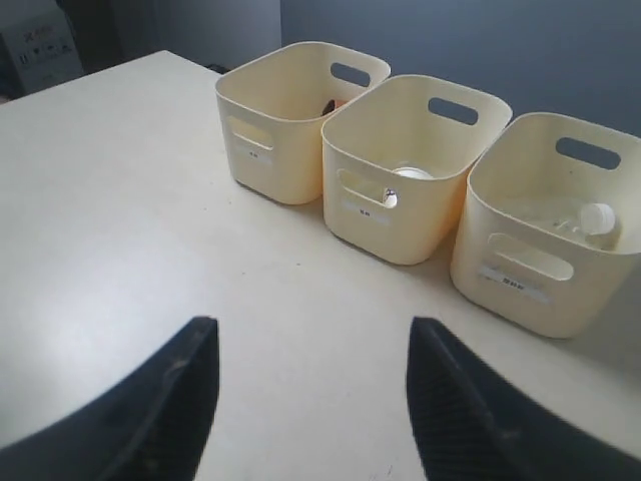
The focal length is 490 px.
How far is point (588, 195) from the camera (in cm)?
65.2
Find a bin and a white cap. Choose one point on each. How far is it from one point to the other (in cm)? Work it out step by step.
Bin: pixel (272, 99), depth ≈ 77.9 cm
White cap: pixel (597, 217), depth ≈ 65.2 cm
Offset in the image plane ≈ 47.5 cm
Depth offset = 77.9 - 65.2 = 12.7 cm
Distance = √(offset in the image plane² + depth offset²) = √(47.5² + 12.7²) = 49.2 cm
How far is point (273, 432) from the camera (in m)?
0.44
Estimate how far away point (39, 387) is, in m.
0.47
